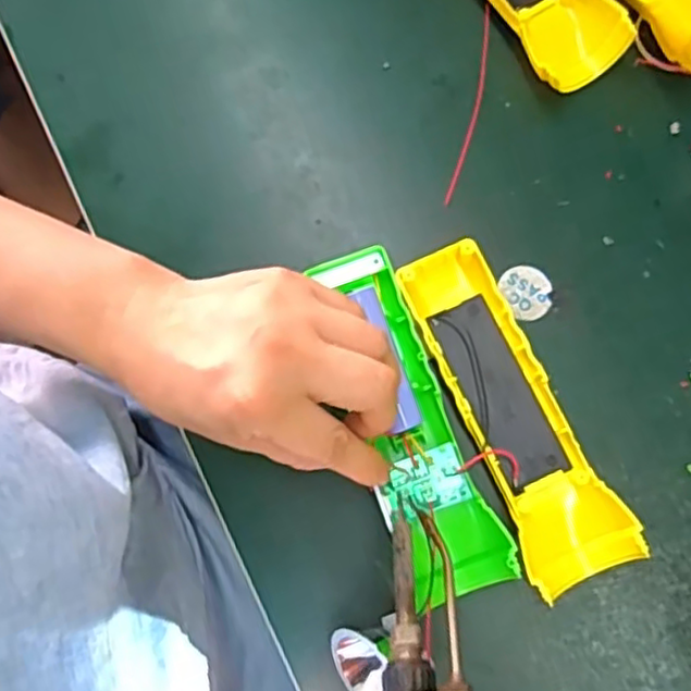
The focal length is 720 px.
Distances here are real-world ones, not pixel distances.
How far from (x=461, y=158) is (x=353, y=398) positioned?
0.517 ft

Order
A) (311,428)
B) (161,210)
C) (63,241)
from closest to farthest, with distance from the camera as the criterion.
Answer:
(311,428) → (63,241) → (161,210)

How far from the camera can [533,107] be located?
367 mm

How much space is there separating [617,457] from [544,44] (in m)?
0.210

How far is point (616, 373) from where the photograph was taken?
1.129 ft

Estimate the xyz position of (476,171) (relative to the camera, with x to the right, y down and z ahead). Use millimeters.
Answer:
(67, -89, 362)

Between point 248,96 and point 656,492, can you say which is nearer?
point 656,492

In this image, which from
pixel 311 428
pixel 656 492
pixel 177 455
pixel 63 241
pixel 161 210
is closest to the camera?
pixel 311 428

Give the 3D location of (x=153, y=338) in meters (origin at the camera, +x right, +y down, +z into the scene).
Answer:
(-0.073, -0.003, 0.281)

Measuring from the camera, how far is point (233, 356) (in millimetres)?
262

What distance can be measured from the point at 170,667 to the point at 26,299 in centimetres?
15.0

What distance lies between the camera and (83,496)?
0.237 metres

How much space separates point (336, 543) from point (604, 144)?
0.239 metres

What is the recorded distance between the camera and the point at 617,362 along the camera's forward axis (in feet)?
1.131

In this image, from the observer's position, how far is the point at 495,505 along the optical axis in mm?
317

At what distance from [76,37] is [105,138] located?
0.060 metres

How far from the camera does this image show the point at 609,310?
1.145ft

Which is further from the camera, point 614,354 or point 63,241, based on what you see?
point 614,354

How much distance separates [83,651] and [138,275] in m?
0.140

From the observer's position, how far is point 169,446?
45.4 centimetres

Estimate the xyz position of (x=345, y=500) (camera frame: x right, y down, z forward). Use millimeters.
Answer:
(0, 71, 339)

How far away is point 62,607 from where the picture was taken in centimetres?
21.7

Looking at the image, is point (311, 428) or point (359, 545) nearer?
point (311, 428)
